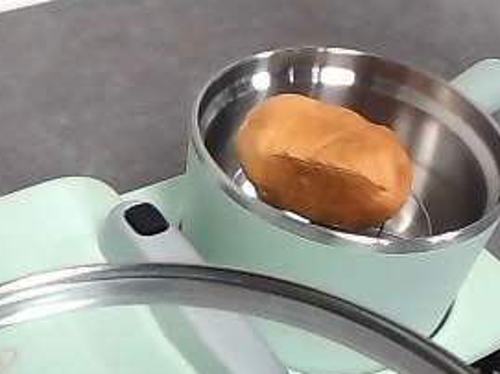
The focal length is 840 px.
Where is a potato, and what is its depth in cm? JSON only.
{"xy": [334, 168], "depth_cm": 41.6}
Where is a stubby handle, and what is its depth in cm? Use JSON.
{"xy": [486, 81], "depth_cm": 49.1}
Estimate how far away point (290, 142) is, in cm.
42.4
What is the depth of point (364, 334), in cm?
17.5
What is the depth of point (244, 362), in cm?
33.7
